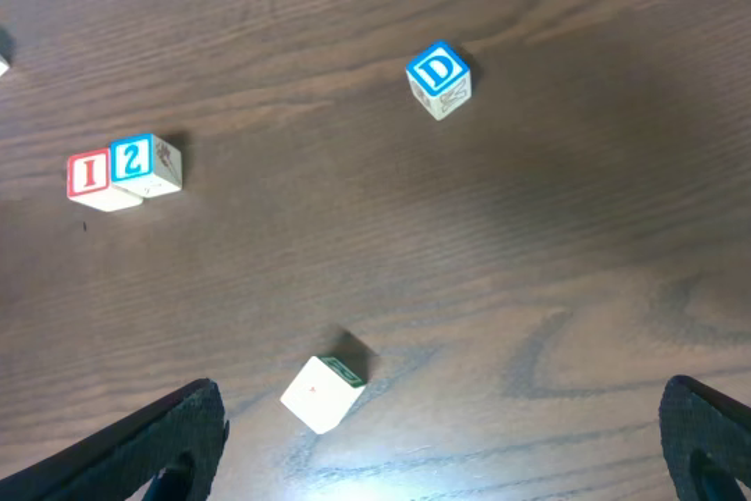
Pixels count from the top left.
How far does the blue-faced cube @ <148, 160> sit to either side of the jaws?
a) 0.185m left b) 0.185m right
a)
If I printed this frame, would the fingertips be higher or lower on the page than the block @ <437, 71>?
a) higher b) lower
b)
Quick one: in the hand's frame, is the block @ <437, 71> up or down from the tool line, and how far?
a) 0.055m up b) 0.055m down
a)
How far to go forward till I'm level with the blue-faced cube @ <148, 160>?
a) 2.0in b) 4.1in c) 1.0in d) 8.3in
d)
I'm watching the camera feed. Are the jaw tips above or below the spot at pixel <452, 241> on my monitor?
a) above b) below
b)
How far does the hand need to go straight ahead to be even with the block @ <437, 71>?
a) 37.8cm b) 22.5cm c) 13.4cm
b)
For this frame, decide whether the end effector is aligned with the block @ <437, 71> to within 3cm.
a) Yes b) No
b)
